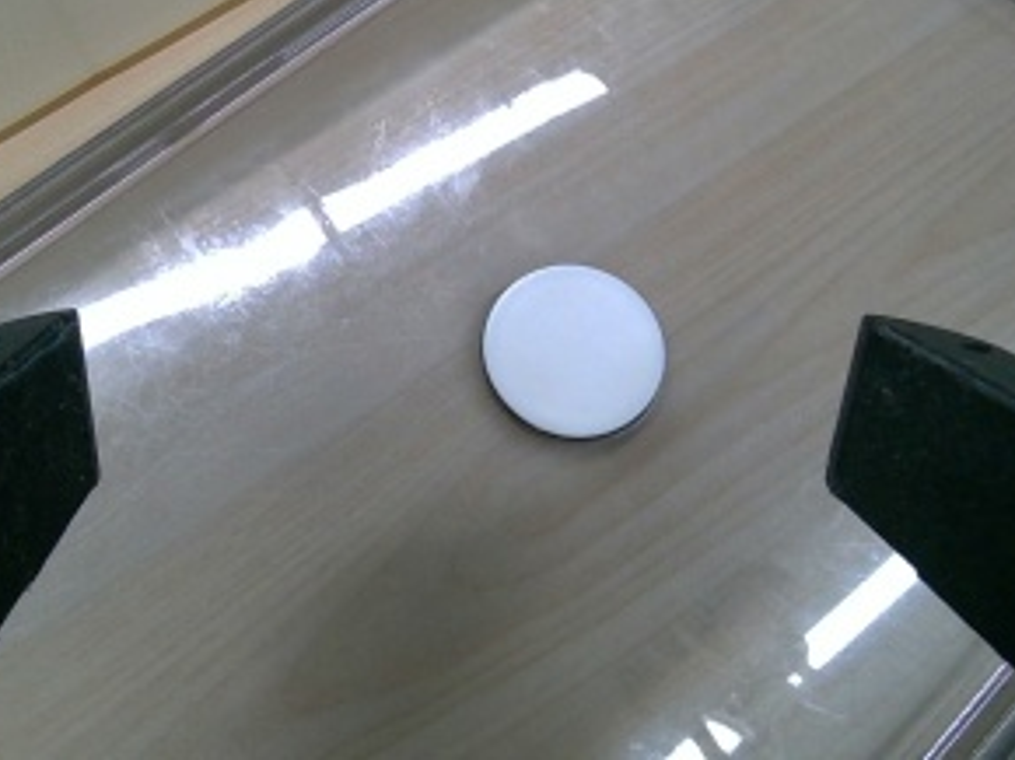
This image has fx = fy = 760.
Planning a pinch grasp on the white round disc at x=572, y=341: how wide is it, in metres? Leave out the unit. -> 0.035
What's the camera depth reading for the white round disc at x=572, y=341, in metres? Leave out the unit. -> 0.150
